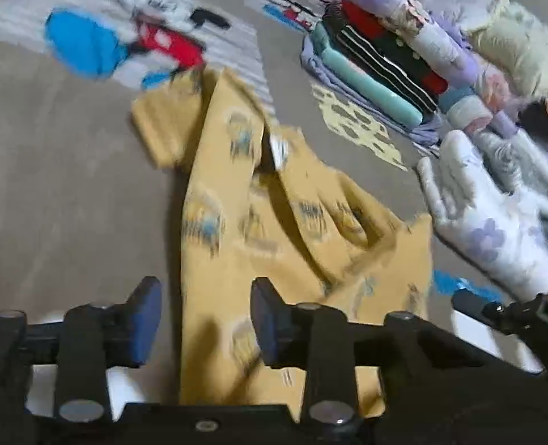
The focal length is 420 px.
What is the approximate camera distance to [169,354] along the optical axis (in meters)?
0.187

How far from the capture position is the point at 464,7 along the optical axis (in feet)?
3.382

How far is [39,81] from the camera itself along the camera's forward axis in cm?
24.5

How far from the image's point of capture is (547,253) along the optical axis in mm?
477

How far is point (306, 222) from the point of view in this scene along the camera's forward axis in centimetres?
27.9

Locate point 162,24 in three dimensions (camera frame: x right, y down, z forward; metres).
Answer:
(-0.121, -0.224, 0.428)

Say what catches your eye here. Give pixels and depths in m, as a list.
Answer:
- yellow shirt [279,222]: 0.280 m

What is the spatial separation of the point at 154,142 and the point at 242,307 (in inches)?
5.02

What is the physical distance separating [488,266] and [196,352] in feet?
1.292

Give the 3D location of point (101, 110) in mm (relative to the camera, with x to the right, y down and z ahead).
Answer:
(-117, -77, 265)

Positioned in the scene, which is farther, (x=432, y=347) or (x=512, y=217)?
(x=512, y=217)

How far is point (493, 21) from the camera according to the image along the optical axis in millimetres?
957

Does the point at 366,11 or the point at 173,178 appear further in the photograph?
the point at 366,11

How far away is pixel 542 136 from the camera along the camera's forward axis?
592mm

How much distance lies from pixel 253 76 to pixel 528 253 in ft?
1.297

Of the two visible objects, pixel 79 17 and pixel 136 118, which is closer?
pixel 136 118

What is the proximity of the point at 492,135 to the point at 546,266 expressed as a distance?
26.5cm

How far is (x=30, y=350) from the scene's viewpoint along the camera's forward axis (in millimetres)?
82
